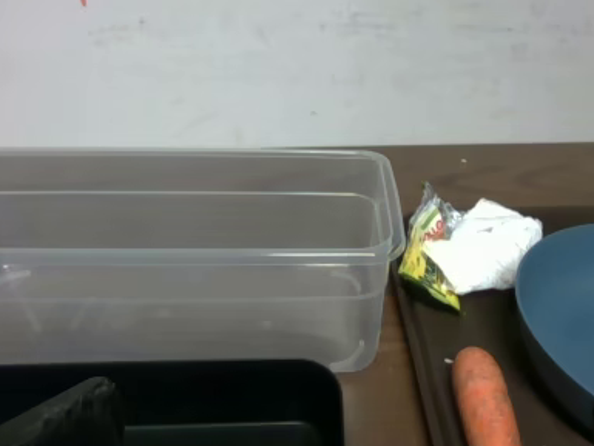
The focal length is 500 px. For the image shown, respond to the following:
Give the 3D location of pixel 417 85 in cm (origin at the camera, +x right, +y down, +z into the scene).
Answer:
(14.2, -16.2, 57.8)

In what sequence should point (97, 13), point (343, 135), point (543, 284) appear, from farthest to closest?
point (343, 135)
point (97, 13)
point (543, 284)

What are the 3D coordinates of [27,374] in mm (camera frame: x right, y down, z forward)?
(-137, 78, 275)

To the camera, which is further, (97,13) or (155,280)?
(97,13)

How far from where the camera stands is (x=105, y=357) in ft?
1.033

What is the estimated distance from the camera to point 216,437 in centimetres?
27.7

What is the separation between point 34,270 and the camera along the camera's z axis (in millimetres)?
271

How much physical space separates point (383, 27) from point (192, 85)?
0.223 meters

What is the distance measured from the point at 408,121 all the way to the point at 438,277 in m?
0.298

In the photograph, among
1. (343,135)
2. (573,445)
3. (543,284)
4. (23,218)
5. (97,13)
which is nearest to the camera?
(573,445)

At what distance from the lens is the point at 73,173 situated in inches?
15.25

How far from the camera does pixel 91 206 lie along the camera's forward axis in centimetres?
39.6

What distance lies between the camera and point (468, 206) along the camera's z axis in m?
0.483

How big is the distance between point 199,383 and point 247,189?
6.05 inches

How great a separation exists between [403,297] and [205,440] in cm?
16.5

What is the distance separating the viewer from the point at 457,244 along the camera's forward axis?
14.44 inches

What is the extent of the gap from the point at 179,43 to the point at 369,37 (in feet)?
0.675

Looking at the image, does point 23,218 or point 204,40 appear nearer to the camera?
point 23,218

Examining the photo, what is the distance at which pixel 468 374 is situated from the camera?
0.268m

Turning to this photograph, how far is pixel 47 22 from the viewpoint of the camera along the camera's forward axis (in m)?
0.553

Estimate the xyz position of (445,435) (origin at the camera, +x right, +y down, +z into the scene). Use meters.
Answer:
(0.081, 0.117, 0.264)

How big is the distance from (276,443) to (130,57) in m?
0.453

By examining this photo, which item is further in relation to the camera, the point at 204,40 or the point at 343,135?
the point at 343,135
